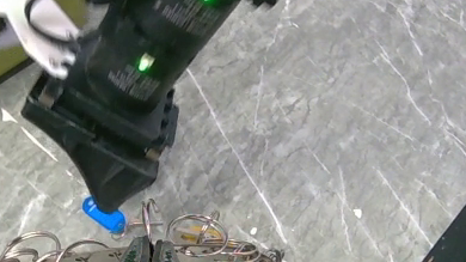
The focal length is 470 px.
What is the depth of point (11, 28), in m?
0.295
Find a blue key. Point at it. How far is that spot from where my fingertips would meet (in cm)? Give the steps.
Where the fingertips would meet: pixel (155, 249), depth: about 14.9 cm
Blue key: pixel (112, 225), depth: about 44.7 cm
Forward = object depth - fingertip depth = 44.7 - 14.9 = 29.8 cm
Right of the fingertips: about -5.2 cm
Down from the fingertips: about 1.3 cm
Distance = sqrt(forward^2 + right^2 + down^2) = sqrt(29.8^2 + (-5.2)^2 + 1.3^2) = 30.3 cm
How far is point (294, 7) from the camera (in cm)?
60.1
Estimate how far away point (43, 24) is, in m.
0.301
